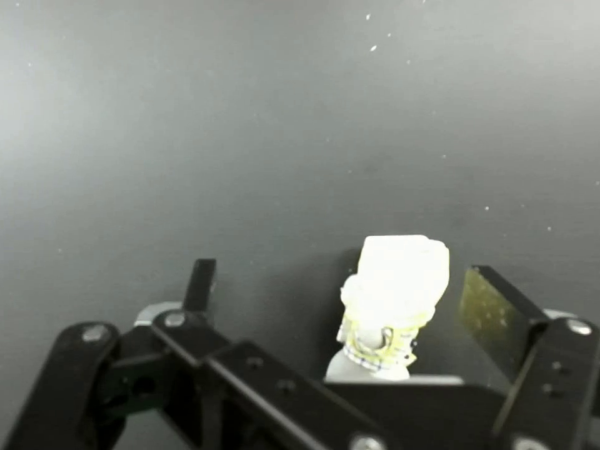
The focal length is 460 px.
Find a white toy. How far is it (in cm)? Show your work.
Position in the image: (391, 294)
Edge pixels: (341, 293), (421, 327)
Apparent size = √((421 - 341)² + (327 - 293)²) = 87 px
Physical size ≈ 3.5 cm
Depth = focal length × physical size / apparent size = 460 × 3.5 / 87 = 18.5 cm
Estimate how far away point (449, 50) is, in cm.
19.7
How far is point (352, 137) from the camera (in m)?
0.200
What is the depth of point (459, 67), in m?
0.198
